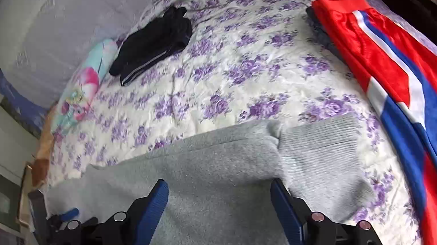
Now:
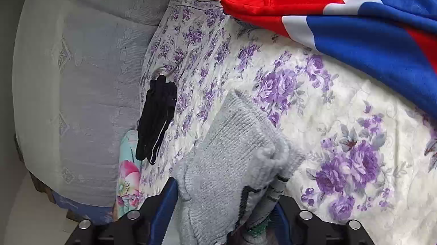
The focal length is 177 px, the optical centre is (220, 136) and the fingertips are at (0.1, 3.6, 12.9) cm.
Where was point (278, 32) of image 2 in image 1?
[358, 79]
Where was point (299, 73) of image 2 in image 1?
[361, 119]
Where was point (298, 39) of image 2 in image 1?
[371, 100]
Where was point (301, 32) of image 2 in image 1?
[378, 99]
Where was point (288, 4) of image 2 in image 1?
[380, 73]
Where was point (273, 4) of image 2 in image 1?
[368, 60]
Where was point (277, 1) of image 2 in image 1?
[372, 62]
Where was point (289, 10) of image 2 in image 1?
[379, 78]
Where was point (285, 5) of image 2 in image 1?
[377, 71]
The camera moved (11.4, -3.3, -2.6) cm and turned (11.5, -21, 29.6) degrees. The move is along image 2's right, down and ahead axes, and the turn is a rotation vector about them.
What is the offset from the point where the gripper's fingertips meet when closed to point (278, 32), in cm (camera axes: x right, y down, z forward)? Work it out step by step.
Match in image 1: (358, 79)
Lens distortion: too large to triangulate
Estimated depth: about 14.2 cm
Right of the camera: about 5.5 cm
Down from the camera: about -10.0 cm
Offset = (right, down, depth) - fingertips = (5.5, -10.0, 14.2) - (0.1, 3.6, 12.9) = (5.4, -13.6, 1.3) cm
Is that point where the fingertips would close? no
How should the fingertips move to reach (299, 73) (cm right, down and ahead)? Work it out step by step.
Match in image 1: (361, 119)
Lens distortion: too large to triangulate
Estimated depth: about 12.3 cm
Right of the camera: about 6.1 cm
Down from the camera: about -4.9 cm
Offset = (right, down, depth) - fingertips = (6.1, -4.9, 12.3) - (0.1, 3.6, 12.9) = (6.0, -8.5, -0.6) cm
Is that point where the fingertips would close? no
